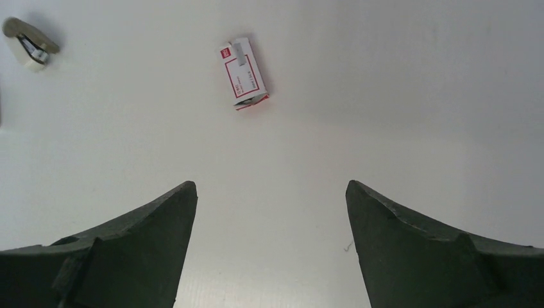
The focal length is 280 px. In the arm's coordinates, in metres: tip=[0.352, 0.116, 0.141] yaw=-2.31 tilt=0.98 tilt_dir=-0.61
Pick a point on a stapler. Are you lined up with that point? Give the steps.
Stapler: at (31, 45)
Where the gripper would land if lowered straight down: (296, 180)
Gap right in the image ~ -0.321 m
Gap up in the image ~ 0.163 m
Image right, in the arm's axes = (cos(yaw), sin(yaw)) = (cos(-2.31), sin(-2.31)) = (-0.674, -0.739)
Image up, in the arm's axes = (-sin(yaw), cos(yaw)) = (0.739, -0.674)
Move = gap right * image right + gap up * image up = -0.321 * (-0.674, -0.739) + 0.163 * (0.739, -0.674) = (0.337, 0.127) m
Goal = tip + move = (0.352, 0.116) + (0.337, 0.127) = (0.689, 0.243) m
Distance to move = sqrt(0.337**2 + 0.127**2) = 0.360 m
Lined up (within 0.02 m)? 0.360 >= 0.02, so no
